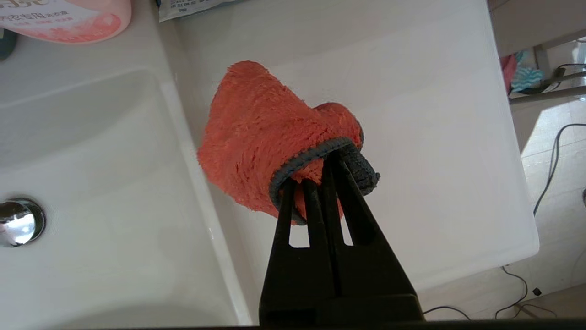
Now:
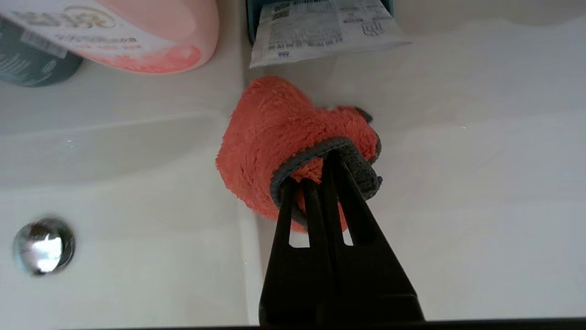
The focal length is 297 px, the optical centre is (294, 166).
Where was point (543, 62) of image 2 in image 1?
out of view
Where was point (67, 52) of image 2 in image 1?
[5, 31]
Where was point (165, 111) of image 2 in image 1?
[102, 71]
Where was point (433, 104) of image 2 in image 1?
[311, 37]
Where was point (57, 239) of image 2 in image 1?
[28, 215]
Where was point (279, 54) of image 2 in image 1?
[180, 11]
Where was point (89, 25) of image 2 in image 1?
[27, 4]
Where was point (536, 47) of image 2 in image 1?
out of view
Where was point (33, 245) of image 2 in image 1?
[5, 225]
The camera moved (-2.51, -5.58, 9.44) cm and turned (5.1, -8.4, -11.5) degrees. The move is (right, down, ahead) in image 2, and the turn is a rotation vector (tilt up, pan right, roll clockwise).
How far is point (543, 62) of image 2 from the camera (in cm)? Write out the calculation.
Same point in image 1: out of view, so can't triangulate
Estimated depth: about 25.1 cm
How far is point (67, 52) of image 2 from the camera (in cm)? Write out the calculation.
Same point in image 1: (5, 31)
Lens distortion: small
With the camera's turn undone = (5, 31) rotated by (-5.1, 8.4, 11.5) degrees = (112, 32)
Parallax in x = 112 - 67 = 45 px
Pixels from centre = 112 - 294 = -182 px
Depth = (focal length * move right - pixels from centre * move ahead) / parallax = (297 * (-2.51) - (-182) * 9.44) / 45 = (-745.47 - (-1718.08)) / 45 = 972.61 / 45 = 21.6 cm
